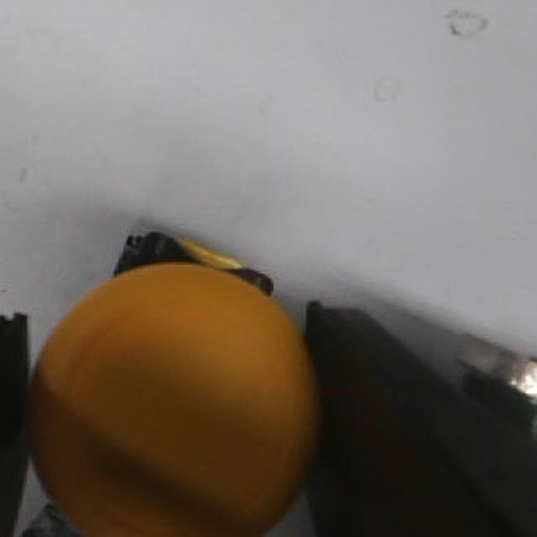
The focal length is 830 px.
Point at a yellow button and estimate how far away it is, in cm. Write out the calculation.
Position in the image: (176, 412)
Edge pixels: (79, 531), (273, 295)
Span in the image = sqrt((273 - 79)^2 + (531 - 295)^2) = 306 px
True span ≈ 4.0 cm
Distance = focal length * true span / span in the image = 830 * 4.0 / 306 = 10.8 cm
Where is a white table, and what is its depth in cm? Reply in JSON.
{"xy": [129, 10], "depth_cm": 18.4}
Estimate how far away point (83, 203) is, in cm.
18.1
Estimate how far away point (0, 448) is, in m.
0.11
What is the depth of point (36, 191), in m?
0.18
